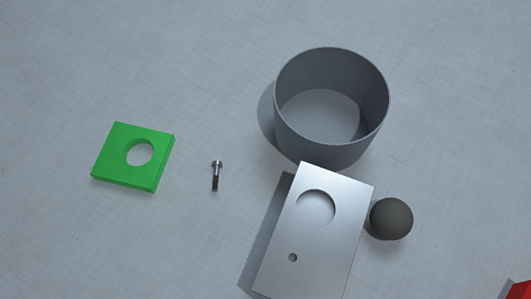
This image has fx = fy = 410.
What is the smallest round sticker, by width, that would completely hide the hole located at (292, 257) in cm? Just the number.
0.7
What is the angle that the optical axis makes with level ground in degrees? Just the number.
65
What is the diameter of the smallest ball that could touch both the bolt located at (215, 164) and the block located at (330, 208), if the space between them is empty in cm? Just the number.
7.1
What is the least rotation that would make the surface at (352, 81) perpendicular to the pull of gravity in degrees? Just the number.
87
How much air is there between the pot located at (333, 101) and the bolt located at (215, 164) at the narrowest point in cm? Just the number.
6.2
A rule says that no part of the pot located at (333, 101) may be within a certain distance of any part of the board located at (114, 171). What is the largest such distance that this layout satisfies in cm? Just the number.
10.7
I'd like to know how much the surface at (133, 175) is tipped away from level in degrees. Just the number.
0
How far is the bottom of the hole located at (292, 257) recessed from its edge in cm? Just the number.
0.7
